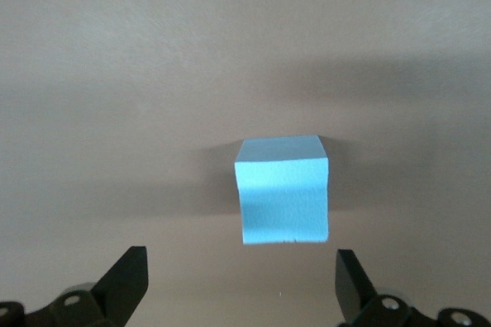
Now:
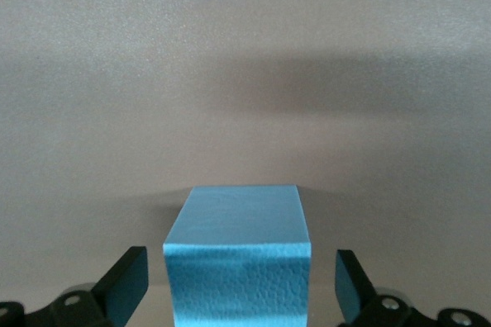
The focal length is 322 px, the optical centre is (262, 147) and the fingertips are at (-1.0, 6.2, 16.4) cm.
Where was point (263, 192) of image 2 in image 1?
[294, 139]
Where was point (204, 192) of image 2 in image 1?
[253, 142]
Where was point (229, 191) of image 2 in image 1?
[270, 140]
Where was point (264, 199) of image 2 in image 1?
[295, 142]
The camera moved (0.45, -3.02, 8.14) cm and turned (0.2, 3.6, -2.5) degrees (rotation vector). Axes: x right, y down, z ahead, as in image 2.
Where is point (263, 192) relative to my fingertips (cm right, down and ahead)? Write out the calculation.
Same point in image 1: (294, 139)
Lens distortion: small
With the camera's turn undone = (294, 139) rotated by (-0.2, -3.6, 2.5) degrees = (274, 141)
Shift in y = 141 - 192 = -51 px
Pixels from centre = 141 - 147 = -6 px
Depth = (focal length * move down - pixels from centre * move ahead) / shift = (322 * (-3.02) - (-6) * 8.14) / (-51) = (-972.44 - (-48.84)) / (-51) = -923.6 / (-51) = 18.1 cm
Right of the camera = (x - centre x) * depth / focal length = (263 - 262) * 18.1 / 322 = 0.1 cm
Down from the camera = (y - centre y) * depth / focal length = (192 - 147) * 18.1 / 322 = 2.5 cm
From the fingertips = (right, down, depth) - fingertips = (0.1, 2.5, 18.1) - (-1.0, 6.2, 16.4) = (1.1, -3.7, 1.7) cm
Between the fingers? no
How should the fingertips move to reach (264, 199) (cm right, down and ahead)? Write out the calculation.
Same point in image 1: (295, 142)
Lens distortion: small
With the camera's turn undone = (295, 142) rotated by (-0.2, -3.6, 2.5) degrees = (275, 144)
Shift in y = 144 - 199 = -55 px
Pixels from centre = 144 - 147 = -3 px
Depth = (focal length * move down - pixels from centre * move ahead) / shift = (322 * (-3.02) - (-3) * 8.14) / (-55) = (-972.44 - (-24.42)) / (-55) = -948.02 / (-55) = 17.2 cm
Right of the camera = (x - centre x) * depth / focal length = (264 - 262) * 17.2 / 322 = 0.1 cm
Down from the camera = (y - centre y) * depth / focal length = (199 - 147) * 17.2 / 322 = 2.8 cm
From the fingertips = (right, down, depth) - fingertips = (0.1, 2.8, 17.2) - (-1.0, 6.2, 16.4) = (1.1, -3.4, 0.8) cm
Between the fingers? no
